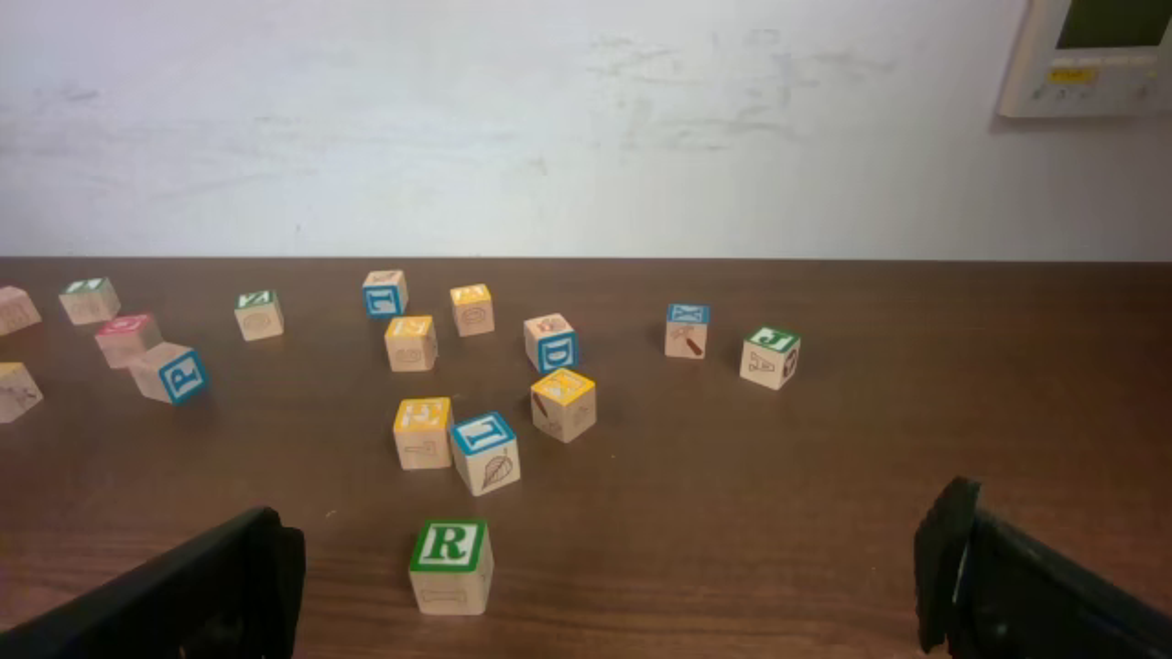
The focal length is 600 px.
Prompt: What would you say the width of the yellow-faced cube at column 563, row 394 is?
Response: The yellow-faced cube at column 563, row 394 is roughly 4.1 cm across.

